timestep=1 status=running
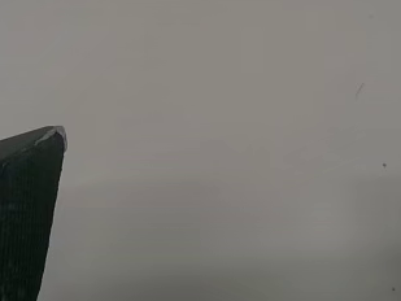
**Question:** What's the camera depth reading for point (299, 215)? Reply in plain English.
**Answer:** About 0.119 meters.

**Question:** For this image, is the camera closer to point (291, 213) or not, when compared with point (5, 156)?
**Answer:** no

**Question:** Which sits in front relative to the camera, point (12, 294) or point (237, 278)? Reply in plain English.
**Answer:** Looks like point (12, 294).

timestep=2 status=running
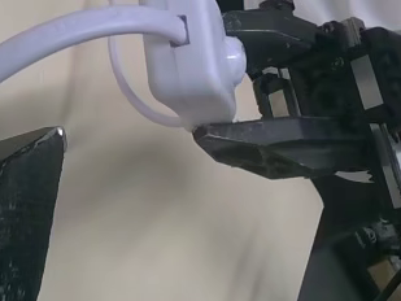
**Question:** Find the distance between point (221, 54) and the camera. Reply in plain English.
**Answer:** Looks like 0.106 meters.

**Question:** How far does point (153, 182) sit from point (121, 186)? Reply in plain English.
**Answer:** Around 0.034 meters, point to point.

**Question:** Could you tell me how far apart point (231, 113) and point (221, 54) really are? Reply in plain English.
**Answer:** approx 0.019 meters

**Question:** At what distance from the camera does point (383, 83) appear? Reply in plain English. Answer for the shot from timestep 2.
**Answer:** Around 0.171 meters.

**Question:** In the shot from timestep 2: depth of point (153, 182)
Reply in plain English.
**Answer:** Maybe 0.307 meters.

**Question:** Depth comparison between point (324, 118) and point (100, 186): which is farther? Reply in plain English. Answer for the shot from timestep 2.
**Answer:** I'd go with point (100, 186).

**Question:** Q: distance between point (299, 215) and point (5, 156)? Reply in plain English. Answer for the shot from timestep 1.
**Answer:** About 0.068 meters, straight-line.

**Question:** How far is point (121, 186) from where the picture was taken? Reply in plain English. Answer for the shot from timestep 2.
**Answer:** Depth: 0.276 meters.

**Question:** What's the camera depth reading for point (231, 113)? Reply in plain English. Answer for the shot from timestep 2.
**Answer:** Its depth is about 0.121 meters.

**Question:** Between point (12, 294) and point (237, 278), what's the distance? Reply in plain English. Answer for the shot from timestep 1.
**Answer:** I'd say 0.050 meters.

